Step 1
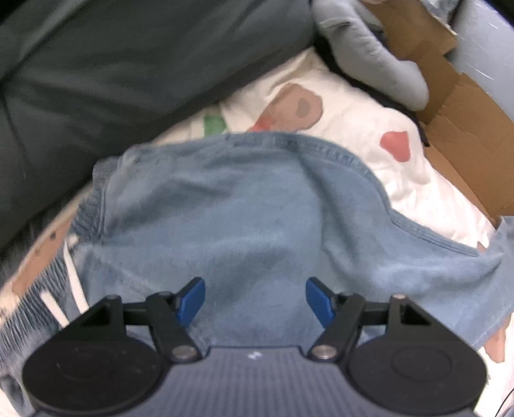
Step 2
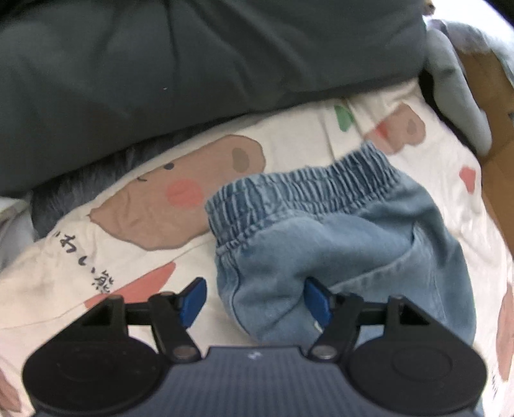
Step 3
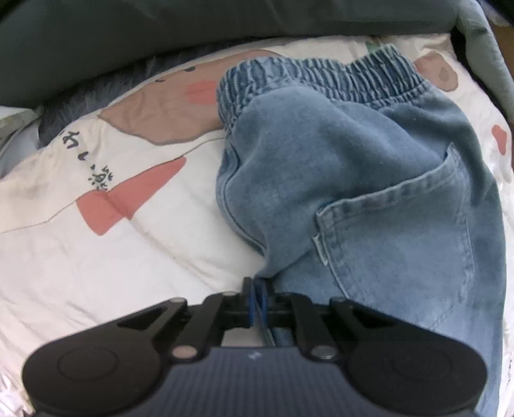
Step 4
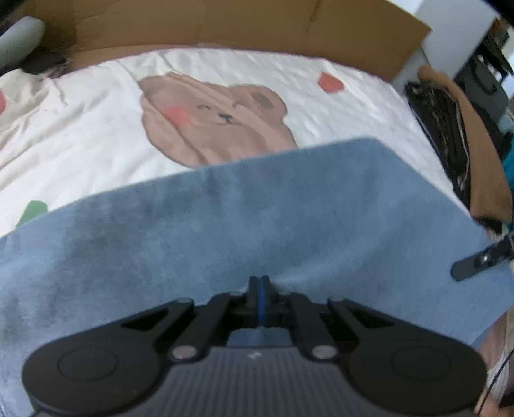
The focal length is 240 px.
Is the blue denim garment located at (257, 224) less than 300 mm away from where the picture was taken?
Yes.

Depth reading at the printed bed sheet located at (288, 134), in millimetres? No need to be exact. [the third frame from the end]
267 mm.

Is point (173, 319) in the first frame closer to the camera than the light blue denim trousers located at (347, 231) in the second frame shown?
Yes.

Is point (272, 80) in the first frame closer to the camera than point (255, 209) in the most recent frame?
No.

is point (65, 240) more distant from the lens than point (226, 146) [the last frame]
No.

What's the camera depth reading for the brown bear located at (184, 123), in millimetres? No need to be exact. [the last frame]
237 mm.

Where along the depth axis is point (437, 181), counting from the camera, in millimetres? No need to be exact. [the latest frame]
309 mm.

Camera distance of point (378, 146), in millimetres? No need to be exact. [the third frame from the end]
296 mm.

